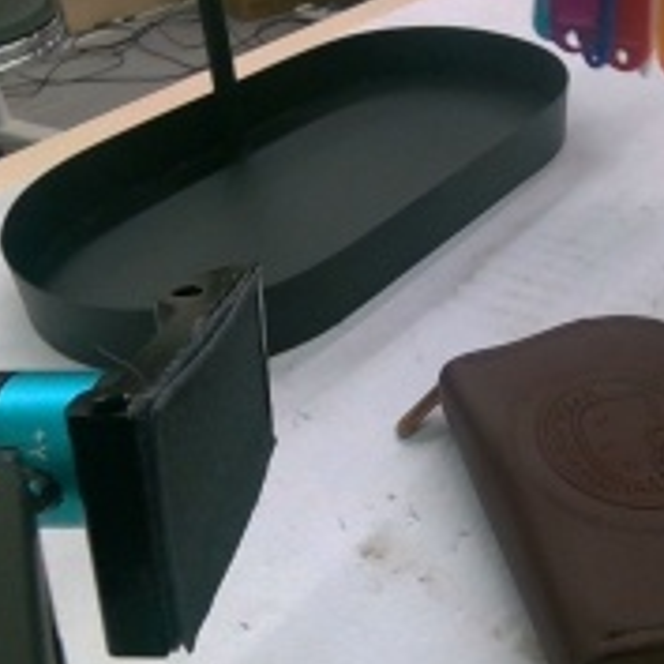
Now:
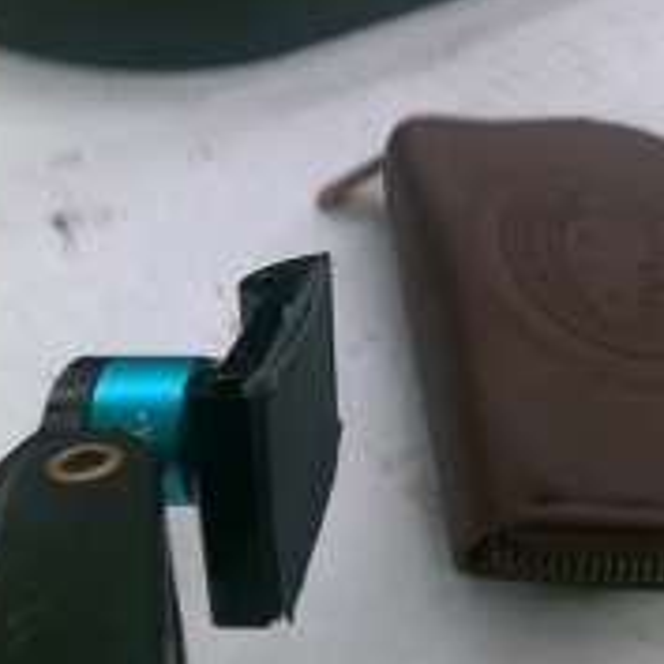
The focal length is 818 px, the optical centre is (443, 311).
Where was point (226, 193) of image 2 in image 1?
[329, 444]
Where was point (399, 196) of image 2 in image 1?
[457, 421]
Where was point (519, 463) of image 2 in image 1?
[588, 612]
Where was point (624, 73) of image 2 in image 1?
[612, 251]
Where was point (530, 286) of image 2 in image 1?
[568, 472]
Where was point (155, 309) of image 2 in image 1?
[301, 551]
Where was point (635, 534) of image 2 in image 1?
out of view
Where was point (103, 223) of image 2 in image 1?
hidden
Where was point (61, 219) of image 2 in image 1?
hidden
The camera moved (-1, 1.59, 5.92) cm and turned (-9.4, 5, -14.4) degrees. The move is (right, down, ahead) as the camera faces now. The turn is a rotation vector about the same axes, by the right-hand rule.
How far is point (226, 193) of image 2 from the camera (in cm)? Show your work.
Match in image 1: (329, 444)
Lens distortion: small
With the camera's turn undone = (329, 444) rotated by (9.4, -5, 14.4) degrees = (244, 269)
Disparity in y = 269 − 193 = 76 px
Pixels from centre = 269 − 311 = -42 px
Depth = (focal length × move down − pixels from centre × move ahead) ÷ disparity = (818 × 1.59 − (-42) × 5.92) ÷ 76 = (1300.62 − (-248.64)) ÷ 76 = 1549.26 ÷ 76 = 20.4 cm
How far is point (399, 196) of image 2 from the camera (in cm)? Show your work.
Match in image 1: (457, 421)
Lens distortion: small
With the camera's turn undone = (457, 421) rotated by (9.4, -5, 14.4) degrees = (375, 279)
Disparity in y = 279 − 196 = 83 px
Pixels from centre = 279 − 311 = -32 px
Depth = (focal length × move down − pixels from centre × move ahead) ÷ disparity = (818 × 1.59 − (-32) × 5.92) ÷ 83 = (1300.62 − (-189.44)) ÷ 83 = 1490.06 ÷ 83 = 18.0 cm
